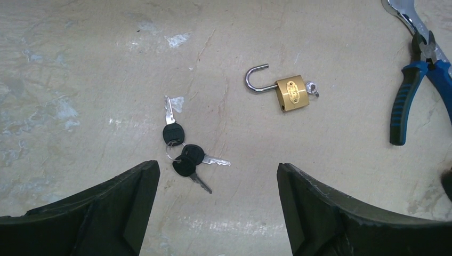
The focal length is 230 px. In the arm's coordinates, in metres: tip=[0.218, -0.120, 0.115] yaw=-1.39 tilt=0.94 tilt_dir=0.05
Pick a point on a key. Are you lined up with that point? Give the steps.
Key: pixel (184, 166)
Going straight down, the gripper lands at: (204, 160)
Offset right in the image: about -0.021 m
Offset up in the image: about -0.006 m
Image right, in the arm's axes = (cos(yaw), sin(yaw)) = (cos(-1.39), sin(-1.39)) = (0.180, -0.984)
Image up, in the arm's axes = (-sin(yaw), cos(yaw)) = (0.984, 0.180)
Move = offset right * image right + offset up * image up = -0.021 * (0.180, -0.984) + (-0.006) * (0.984, 0.180) = (-0.010, 0.020) m
New position = tip + move = (0.218, -0.120) + (-0.010, 0.020) = (0.208, -0.100) m
Distance to move = sqrt((-0.010)^2 + 0.020^2) = 0.022 m
Lined up (within 0.02 m)? 0.022 >= 0.02, so no
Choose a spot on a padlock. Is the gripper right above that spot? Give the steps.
Padlock: pixel (292, 92)
Going straight down, the gripper lands at: (204, 160)
Offset right in the image: about 0.097 m
Offset up in the image: about 0.077 m
Image right, in the arm's axes = (cos(yaw), sin(yaw)) = (cos(-1.39), sin(-1.39)) = (0.180, -0.984)
Image up, in the arm's axes = (-sin(yaw), cos(yaw)) = (0.984, 0.180)
Move = offset right * image right + offset up * image up = 0.097 * (0.180, -0.984) + 0.077 * (0.984, 0.180) = (0.093, -0.082) m
New position = tip + move = (0.218, -0.120) + (0.093, -0.082) = (0.311, -0.202) m
Distance to move = sqrt(0.093^2 + (-0.082)^2) = 0.124 m
Lined up (within 0.02 m)? 0.124 >= 0.02, so no
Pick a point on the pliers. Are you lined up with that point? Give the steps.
Pliers: pixel (427, 66)
Going straight down, the gripper lands at: (204, 160)
Offset right in the image: about 0.290 m
Offset up in the image: about 0.123 m
Image right, in the arm's axes = (cos(yaw), sin(yaw)) = (cos(-1.39), sin(-1.39)) = (0.180, -0.984)
Image up, in the arm's axes = (-sin(yaw), cos(yaw)) = (0.984, 0.180)
Move = offset right * image right + offset up * image up = 0.290 * (0.180, -0.984) + 0.123 * (0.984, 0.180) = (0.173, -0.263) m
New position = tip + move = (0.218, -0.120) + (0.173, -0.263) = (0.391, -0.383) m
Distance to move = sqrt(0.173^2 + (-0.263)^2) = 0.315 m
Lined up (within 0.02 m)? 0.315 >= 0.02, so no
